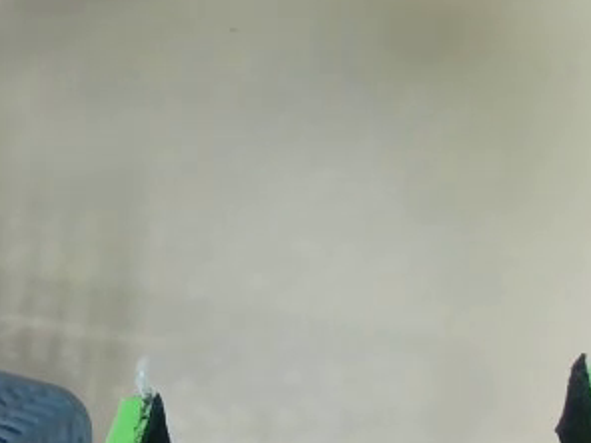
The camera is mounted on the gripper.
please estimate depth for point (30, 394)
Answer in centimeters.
28

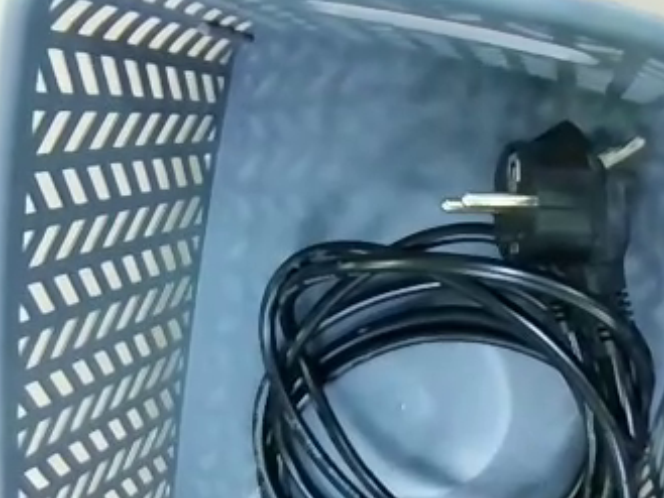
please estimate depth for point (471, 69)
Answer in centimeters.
27

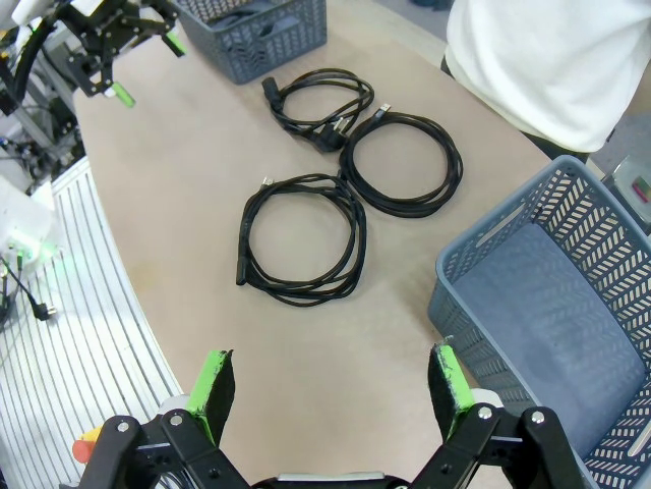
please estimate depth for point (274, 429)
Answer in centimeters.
37

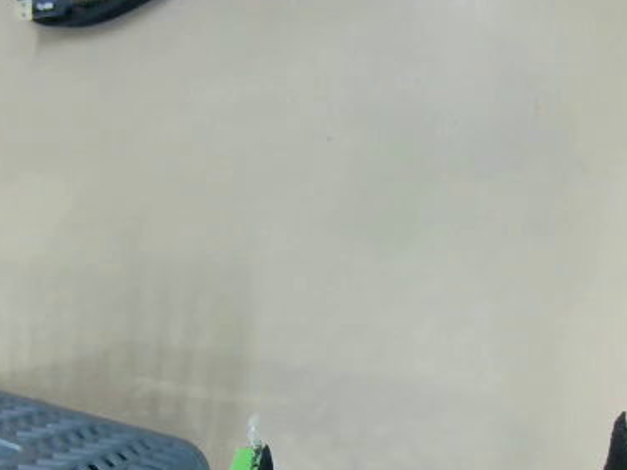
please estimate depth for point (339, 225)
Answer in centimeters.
29

